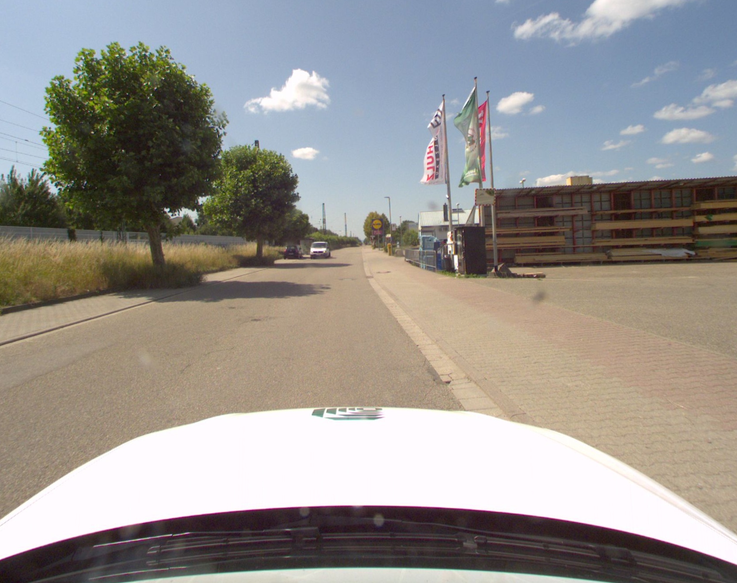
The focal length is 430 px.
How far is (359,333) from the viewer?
7.62 meters

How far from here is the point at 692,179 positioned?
30.6 m

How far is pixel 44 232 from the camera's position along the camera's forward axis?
118 feet

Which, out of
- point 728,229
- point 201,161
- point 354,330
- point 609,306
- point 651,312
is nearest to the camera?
point 354,330

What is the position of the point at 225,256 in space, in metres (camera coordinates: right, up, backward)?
(-10.48, 2.49, -30.49)

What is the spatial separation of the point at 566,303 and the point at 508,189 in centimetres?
2435

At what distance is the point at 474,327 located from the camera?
306 inches

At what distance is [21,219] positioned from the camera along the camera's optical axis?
36.5 m

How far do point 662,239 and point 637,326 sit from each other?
102ft

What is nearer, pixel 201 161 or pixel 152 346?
pixel 152 346

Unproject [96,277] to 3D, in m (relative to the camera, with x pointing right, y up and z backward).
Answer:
(-9.21, 0.46, -13.95)

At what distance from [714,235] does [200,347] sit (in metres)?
39.1

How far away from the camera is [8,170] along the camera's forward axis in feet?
122

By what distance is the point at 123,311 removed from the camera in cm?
1037

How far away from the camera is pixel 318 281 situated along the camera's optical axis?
19.2 meters

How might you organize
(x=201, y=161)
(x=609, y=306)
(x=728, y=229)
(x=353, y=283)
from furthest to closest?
1. (x=728, y=229)
2. (x=353, y=283)
3. (x=201, y=161)
4. (x=609, y=306)

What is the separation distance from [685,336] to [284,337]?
5855 millimetres

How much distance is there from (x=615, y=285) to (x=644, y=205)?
25443 millimetres

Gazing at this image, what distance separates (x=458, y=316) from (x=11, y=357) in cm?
744

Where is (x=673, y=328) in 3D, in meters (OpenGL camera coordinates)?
(4.54, -0.51, -6.90)

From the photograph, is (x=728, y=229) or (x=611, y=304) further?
(x=728, y=229)

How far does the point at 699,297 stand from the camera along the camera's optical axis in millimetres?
10577

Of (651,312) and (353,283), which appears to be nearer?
(651,312)
